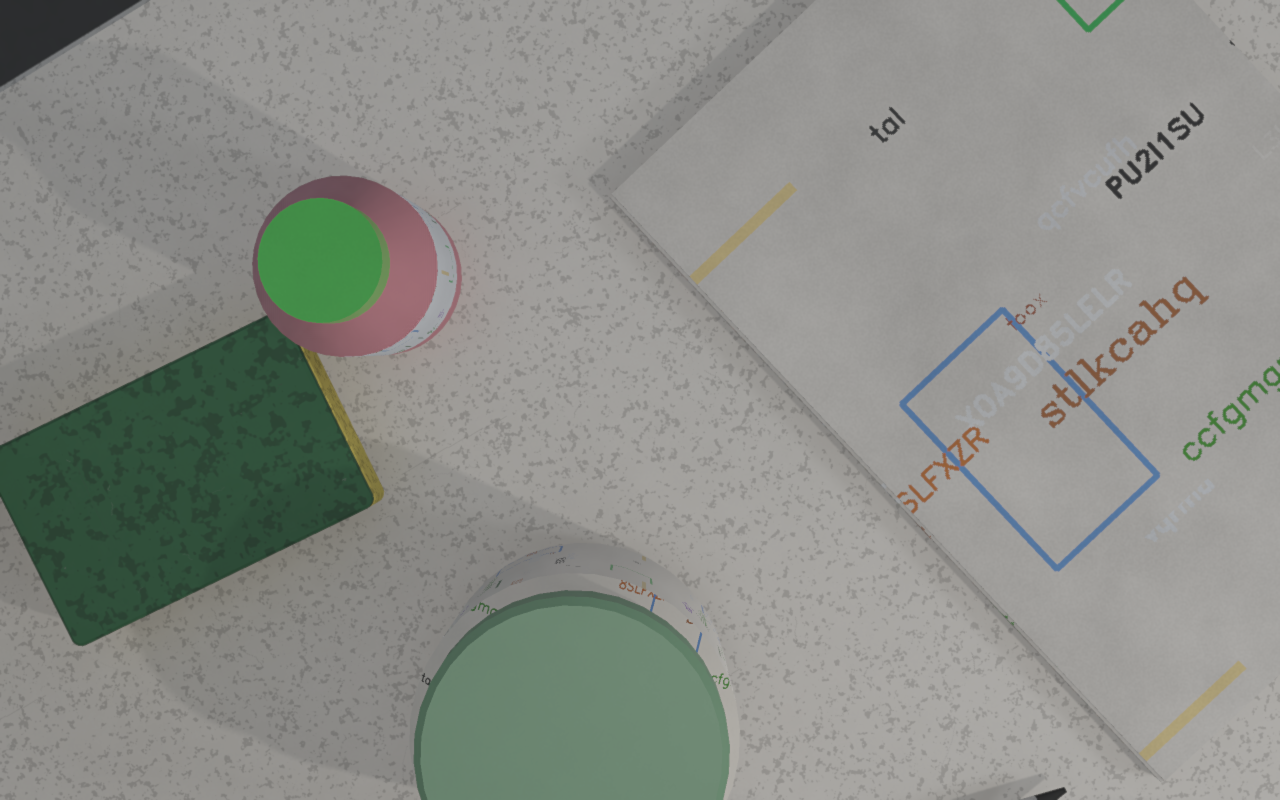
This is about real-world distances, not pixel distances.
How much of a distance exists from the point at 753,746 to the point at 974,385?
5.00 inches

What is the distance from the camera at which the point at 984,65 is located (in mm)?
517

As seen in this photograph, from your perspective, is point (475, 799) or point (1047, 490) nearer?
point (475, 799)

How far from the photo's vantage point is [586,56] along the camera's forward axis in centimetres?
52.7

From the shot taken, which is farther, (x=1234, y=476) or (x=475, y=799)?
(x=1234, y=476)

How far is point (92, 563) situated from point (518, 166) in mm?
169

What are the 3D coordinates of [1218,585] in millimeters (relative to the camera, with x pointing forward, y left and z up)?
(522, -171, -55)

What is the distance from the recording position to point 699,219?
0.52 m

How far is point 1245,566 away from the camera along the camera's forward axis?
52.2 centimetres

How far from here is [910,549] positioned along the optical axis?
20.91 inches

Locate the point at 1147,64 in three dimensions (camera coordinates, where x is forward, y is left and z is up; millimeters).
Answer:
(517, -148, 98)

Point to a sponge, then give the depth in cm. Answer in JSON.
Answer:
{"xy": [183, 478], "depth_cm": 50.3}

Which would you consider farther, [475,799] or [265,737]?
[265,737]

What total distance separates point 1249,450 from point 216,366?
301 millimetres

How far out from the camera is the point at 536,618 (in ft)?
1.43

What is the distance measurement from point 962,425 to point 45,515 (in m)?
0.27

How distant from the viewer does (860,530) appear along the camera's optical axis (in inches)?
20.90

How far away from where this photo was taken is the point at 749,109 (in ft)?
1.70
